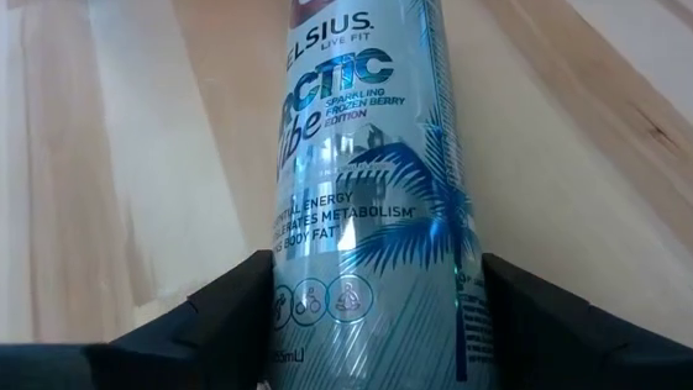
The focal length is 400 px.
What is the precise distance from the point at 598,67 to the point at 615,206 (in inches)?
2.67

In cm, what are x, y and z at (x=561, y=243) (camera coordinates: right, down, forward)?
(7.4, 1.7, 13.9)

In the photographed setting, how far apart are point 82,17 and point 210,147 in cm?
11.9

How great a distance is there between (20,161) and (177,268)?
3.65 inches

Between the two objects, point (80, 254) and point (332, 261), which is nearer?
point (332, 261)

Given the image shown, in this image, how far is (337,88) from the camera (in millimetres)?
103

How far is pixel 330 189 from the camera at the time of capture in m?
0.091

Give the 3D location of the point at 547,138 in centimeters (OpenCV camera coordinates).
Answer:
(7.9, -2.2, 15.9)

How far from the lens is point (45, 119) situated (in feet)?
0.582

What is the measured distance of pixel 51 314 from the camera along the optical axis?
13.6 centimetres

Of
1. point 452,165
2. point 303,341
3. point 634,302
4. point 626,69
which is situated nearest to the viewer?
point 303,341

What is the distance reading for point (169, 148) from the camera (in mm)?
166

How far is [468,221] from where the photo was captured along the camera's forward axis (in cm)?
9.6

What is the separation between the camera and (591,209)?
144mm

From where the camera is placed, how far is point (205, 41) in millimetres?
194

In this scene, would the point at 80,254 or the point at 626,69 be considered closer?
the point at 80,254

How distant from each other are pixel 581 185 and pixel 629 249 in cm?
2.7

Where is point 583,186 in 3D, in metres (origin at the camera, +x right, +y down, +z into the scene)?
(0.088, -0.003, 0.148)

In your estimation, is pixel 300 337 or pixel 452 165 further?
pixel 452 165

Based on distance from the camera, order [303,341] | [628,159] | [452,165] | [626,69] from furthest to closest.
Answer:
[626,69], [628,159], [452,165], [303,341]

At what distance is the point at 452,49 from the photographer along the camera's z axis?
0.183 m

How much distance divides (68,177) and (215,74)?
0.249 feet
